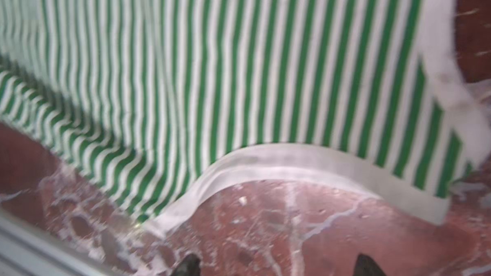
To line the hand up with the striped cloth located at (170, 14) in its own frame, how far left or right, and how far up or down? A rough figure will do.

0.06 metres left / 0.06 metres up

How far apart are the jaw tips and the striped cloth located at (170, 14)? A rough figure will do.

around 0.14 metres

